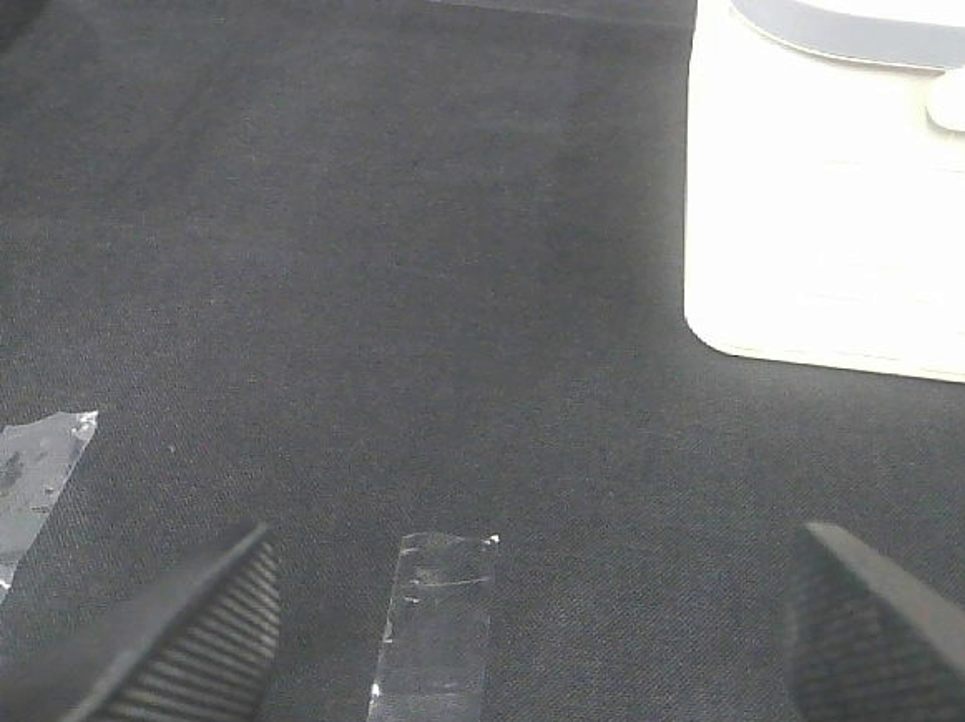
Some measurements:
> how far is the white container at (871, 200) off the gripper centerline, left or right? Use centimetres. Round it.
right by 15 centimetres
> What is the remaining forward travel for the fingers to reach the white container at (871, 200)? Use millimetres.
~252 millimetres
